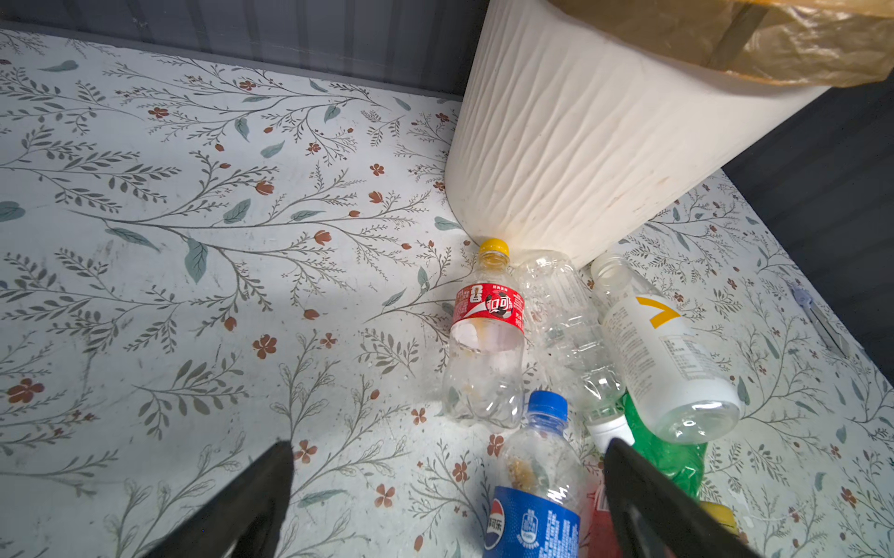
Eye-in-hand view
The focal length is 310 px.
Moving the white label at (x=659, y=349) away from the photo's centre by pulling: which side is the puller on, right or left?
Right.
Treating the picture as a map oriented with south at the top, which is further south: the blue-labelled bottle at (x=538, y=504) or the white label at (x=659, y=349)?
The white label.
